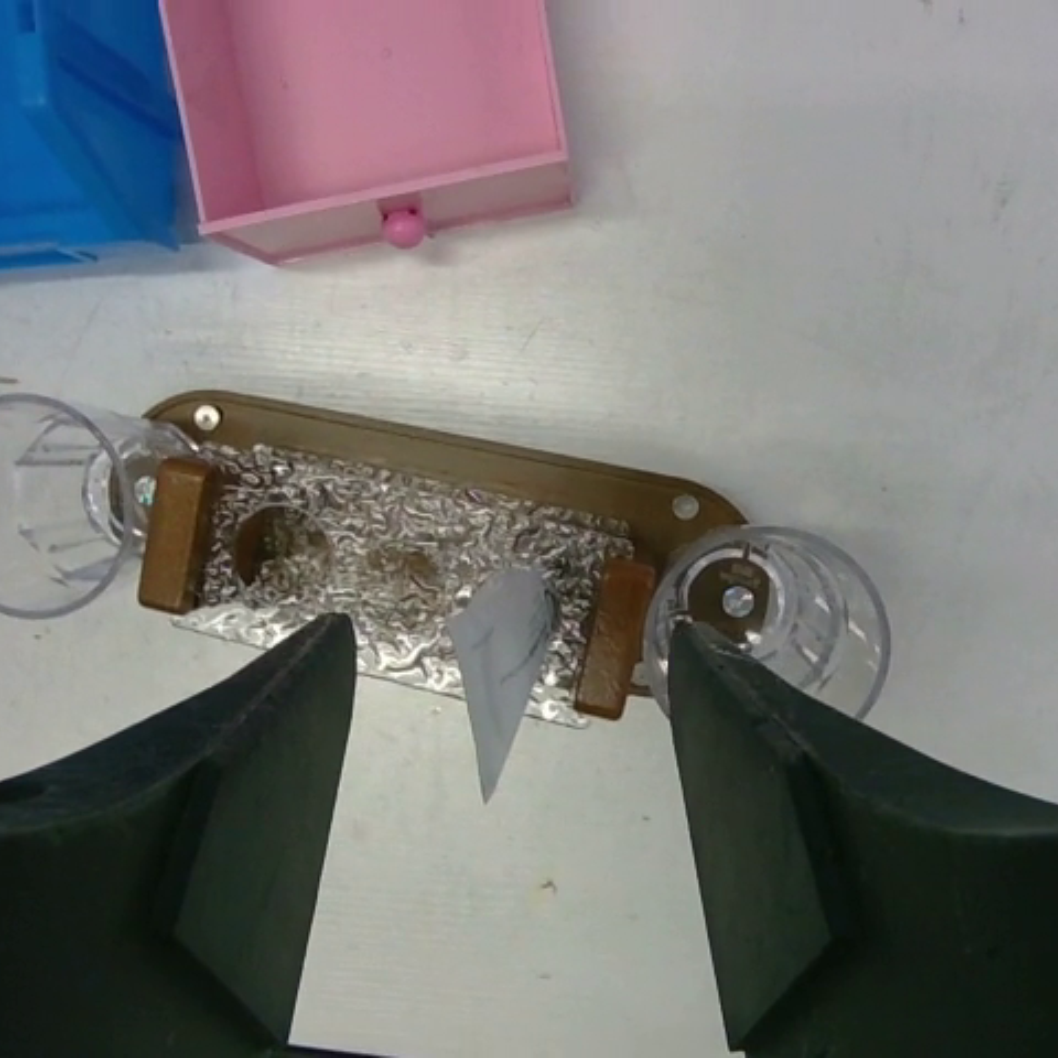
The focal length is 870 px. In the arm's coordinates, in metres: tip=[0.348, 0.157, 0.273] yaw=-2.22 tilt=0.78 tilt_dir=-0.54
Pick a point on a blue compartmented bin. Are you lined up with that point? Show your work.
Blue compartmented bin: pixel (3, 133)
Going straight down, the gripper lands at: (564, 534)
Offset right in the picture ≈ -0.279 m
Offset up in the picture ≈ 0.184 m
Picture right, in the arm's axes = (cos(yaw), sin(yaw)) = (cos(-2.22), sin(-2.22)) = (-0.605, -0.797)
Picture up, in the arm's axes = (-sin(yaw), cos(yaw)) = (0.797, -0.605)
Move = offset right × picture right + offset up × picture up = -0.279 × (-0.605, -0.797) + 0.184 × (0.797, -0.605) = (0.315, 0.111) m
Goal = tip + move = (0.348, 0.157) + (0.315, 0.111) = (0.663, 0.268) m
Distance to move = √(0.315² + 0.111²) = 0.334 m
Lined up (within 0.02 m)? 0.334 ≥ 0.02, so no
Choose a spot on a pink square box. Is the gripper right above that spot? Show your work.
Pink square box: pixel (349, 122)
Going straight down, the gripper lands at: (564, 534)
Offset right in the picture ≈ -0.105 m
Offset up in the picture ≈ 0.181 m
Picture right, in the arm's axes = (cos(yaw), sin(yaw)) = (cos(-2.22), sin(-2.22)) = (-0.605, -0.797)
Picture up, in the arm's axes = (-sin(yaw), cos(yaw)) = (0.797, -0.605)
Move = offset right × picture right + offset up × picture up = -0.105 × (-0.605, -0.797) + 0.181 × (0.797, -0.605) = (0.208, -0.026) m
Goal = tip + move = (0.348, 0.157) + (0.208, -0.026) = (0.556, 0.131) m
Distance to move = √(0.208² + (-0.026)²) = 0.210 m
Lined up (within 0.02 m)? 0.210 ≥ 0.02, so no
